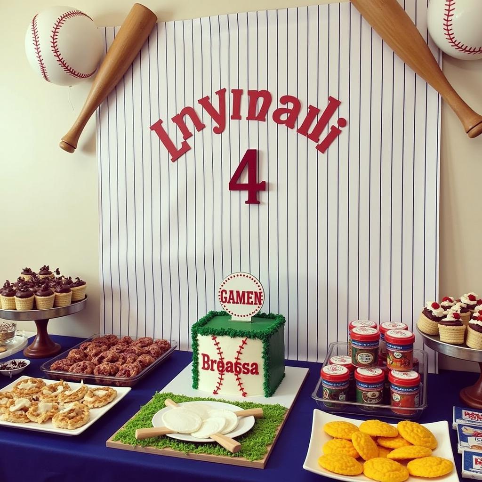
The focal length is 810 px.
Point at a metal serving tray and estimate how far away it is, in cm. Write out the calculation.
Location: (101, 377)
Edges: (44, 373), (171, 353)
Size in pixels = √((171 - 44)² + (373 - 353)²) = 129 px
True size ≈ 29.4 cm
Depth = focal length · true size / size in pixels = 810 · 29.4 / 129 = 184.6 cm
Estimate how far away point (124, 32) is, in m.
2.003
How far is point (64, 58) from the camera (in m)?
1.992
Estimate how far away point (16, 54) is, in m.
2.193
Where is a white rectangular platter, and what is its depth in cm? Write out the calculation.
Location: (277, 397)
Edges: (160, 390), (299, 387)
Size in pixels = √((299 - 160)² + (390 - 387)²) = 139 px
True size ≈ 31.3 cm
Depth = focal length · true size / size in pixels = 810 · 31.3 / 139 = 182.4 cm
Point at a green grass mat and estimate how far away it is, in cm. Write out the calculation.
Location: (246, 440)
Edges: (119, 430), (275, 432)
Size in pixels = √((275 - 119)² + (432 - 430)²) = 156 px
True size ≈ 30.7 cm
Depth = focal length · true size / size in pixels = 810 · 30.7 / 156 = 159.4 cm
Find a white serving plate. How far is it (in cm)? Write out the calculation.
Location: (215, 405)
Edges: (152, 421), (253, 421)
Size in pixels = 253 - 152 = 101 px
True size ≈ 20.2 cm
Depth = focal length · true size / size in pixels = 810 · 20.2 / 101 = 162.0 cm
